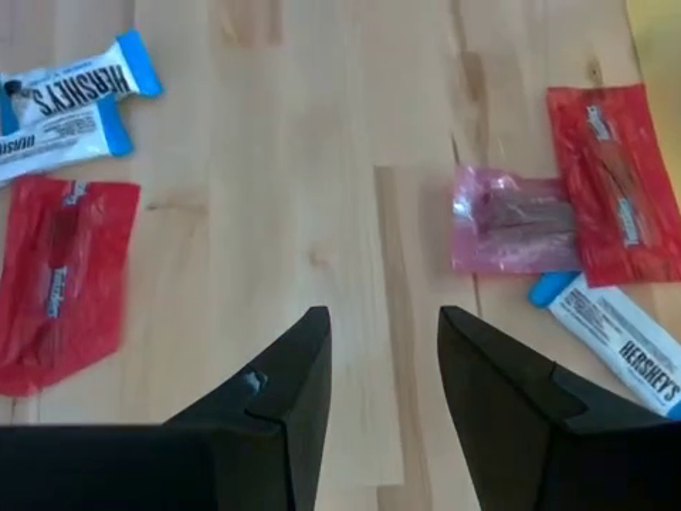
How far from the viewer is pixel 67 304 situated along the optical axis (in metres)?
0.227

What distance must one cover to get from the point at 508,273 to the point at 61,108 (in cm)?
24.4

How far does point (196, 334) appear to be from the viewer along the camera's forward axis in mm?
228

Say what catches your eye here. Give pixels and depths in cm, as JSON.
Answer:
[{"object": "red packet", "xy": [54, 281], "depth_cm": 22.9}]

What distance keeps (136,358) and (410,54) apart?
0.215 meters

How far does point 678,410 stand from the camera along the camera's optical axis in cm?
19.9

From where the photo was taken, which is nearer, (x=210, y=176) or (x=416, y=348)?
(x=416, y=348)

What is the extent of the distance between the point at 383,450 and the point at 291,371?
158 mm

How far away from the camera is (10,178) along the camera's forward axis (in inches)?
9.40

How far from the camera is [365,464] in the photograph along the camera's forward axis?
21.1cm

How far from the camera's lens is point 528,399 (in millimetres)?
67

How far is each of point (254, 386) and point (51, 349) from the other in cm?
20.1

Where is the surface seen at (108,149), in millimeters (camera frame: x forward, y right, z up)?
(243, -121, 55)

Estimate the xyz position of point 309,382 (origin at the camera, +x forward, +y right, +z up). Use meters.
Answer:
(0.072, -0.005, -0.020)

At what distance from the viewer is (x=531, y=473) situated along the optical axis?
6.7 centimetres

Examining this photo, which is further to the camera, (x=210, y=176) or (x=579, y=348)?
(x=210, y=176)

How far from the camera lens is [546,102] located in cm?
24.5

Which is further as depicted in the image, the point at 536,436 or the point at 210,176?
the point at 210,176
